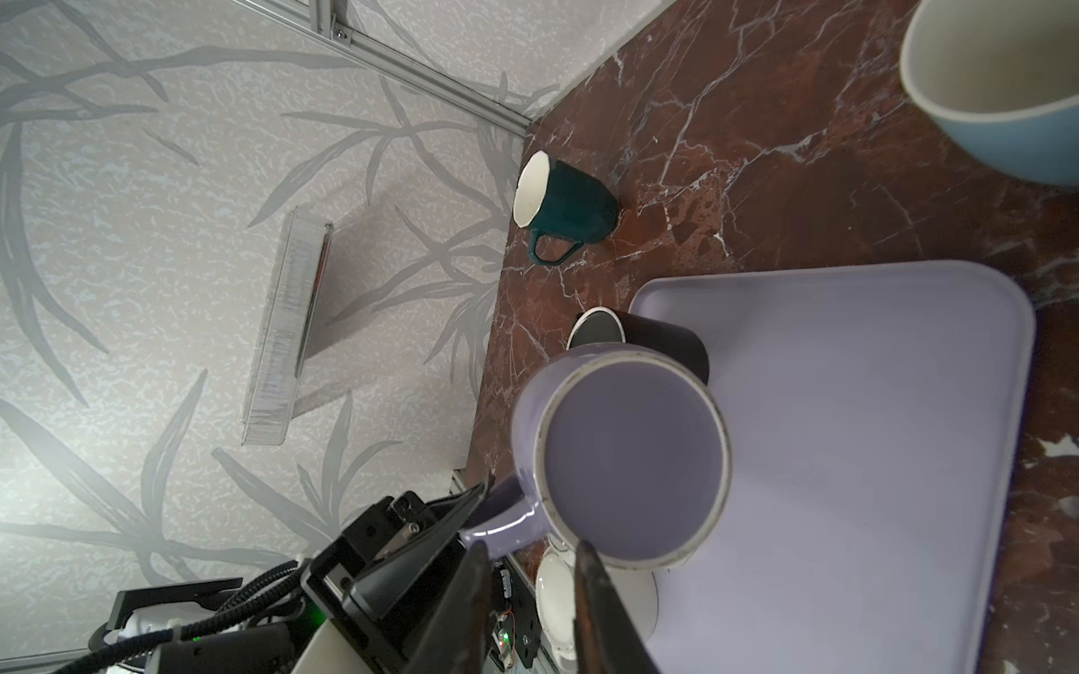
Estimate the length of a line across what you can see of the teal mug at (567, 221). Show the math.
Real size: about 12.1 cm
Edges: (515, 195), (602, 239)
Apparent size = sqrt((602 - 515)^2 + (239 - 195)^2) = 97 px
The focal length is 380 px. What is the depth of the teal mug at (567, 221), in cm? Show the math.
Distance = focal length * real size / apparent size = 380 * 12.1 / 97 = 47.4 cm
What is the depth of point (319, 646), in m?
0.183
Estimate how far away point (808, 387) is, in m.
0.260
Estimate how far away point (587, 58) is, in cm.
61.9
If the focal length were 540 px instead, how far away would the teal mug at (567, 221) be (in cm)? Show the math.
Distance = focal length * real size / apparent size = 540 * 12.1 / 97 = 67.4 cm
